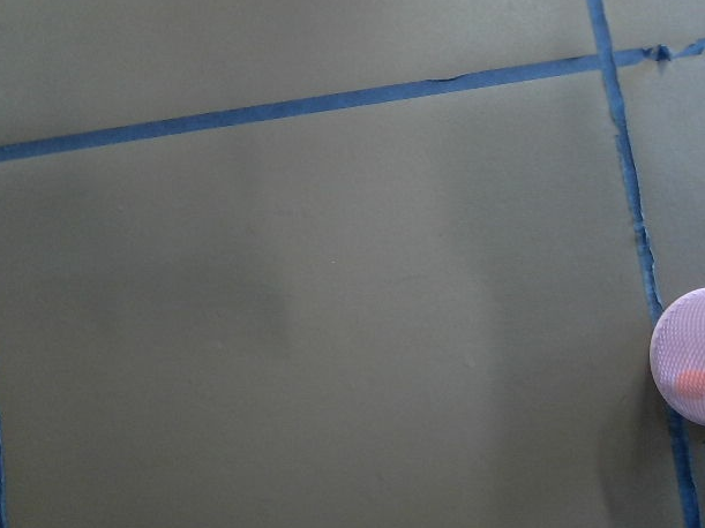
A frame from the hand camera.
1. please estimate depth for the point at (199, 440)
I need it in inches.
12.5 inches
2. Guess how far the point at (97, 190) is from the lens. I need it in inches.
13.0 inches
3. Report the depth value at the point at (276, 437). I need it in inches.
12.4 inches
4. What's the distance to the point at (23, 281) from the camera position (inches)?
12.8 inches
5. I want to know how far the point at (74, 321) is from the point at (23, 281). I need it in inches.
1.6 inches
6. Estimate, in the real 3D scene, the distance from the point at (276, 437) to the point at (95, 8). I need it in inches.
11.4 inches
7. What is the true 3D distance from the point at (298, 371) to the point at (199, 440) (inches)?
2.8 inches
